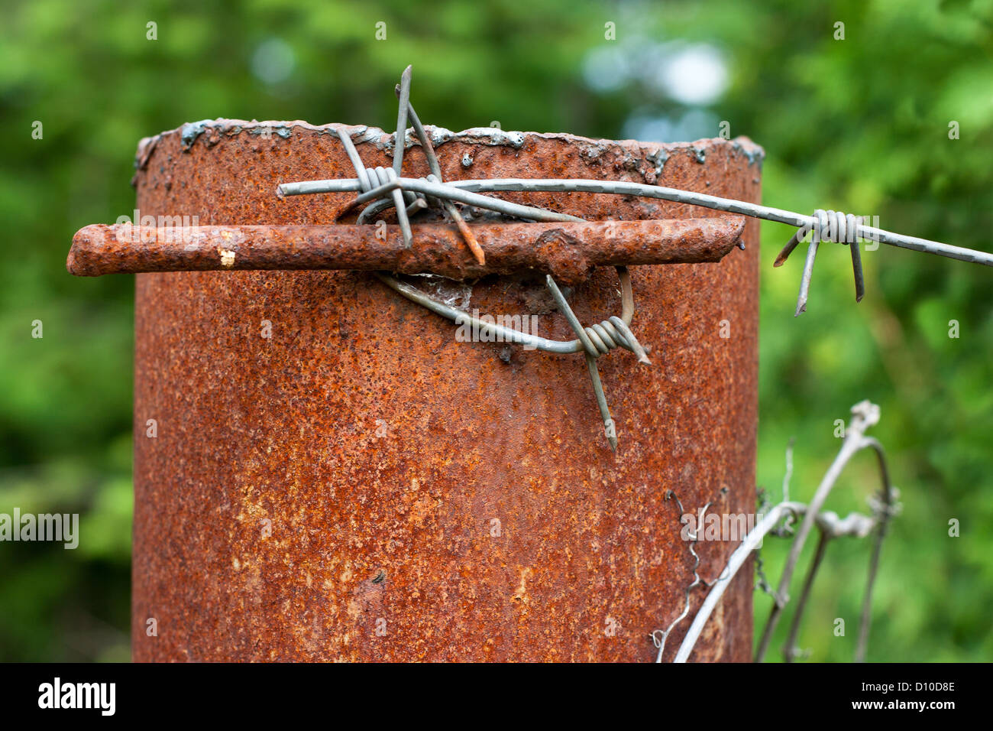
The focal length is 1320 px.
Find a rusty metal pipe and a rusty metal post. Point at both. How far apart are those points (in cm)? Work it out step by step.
Rusty metal pipe: at (393, 255), depth ~ 22.0 cm
Rusty metal post: at (430, 423), depth ~ 22.8 cm
Difference across the image ~ 2.9 cm
Depth difference = 22.8 - 22.0 = 0.8 cm
Distance = sqrt(difference across the image**2 + depth difference**2) = sqrt(2.9**2 + 0.8**2) = 3.0 cm
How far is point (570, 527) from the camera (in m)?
0.233
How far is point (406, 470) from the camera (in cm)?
22.8
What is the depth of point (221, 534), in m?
0.237
